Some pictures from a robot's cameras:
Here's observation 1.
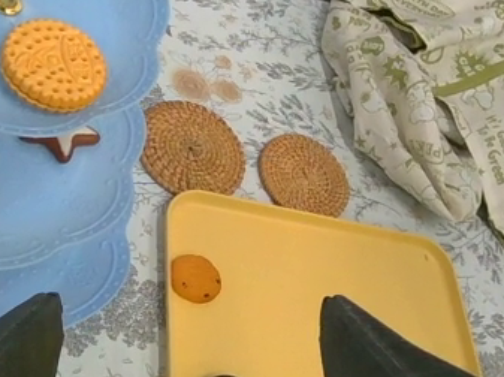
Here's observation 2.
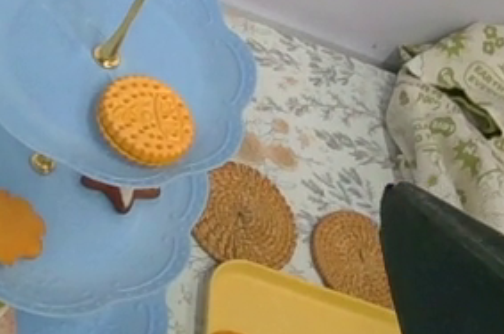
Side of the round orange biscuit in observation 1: left.
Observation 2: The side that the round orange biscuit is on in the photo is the left.
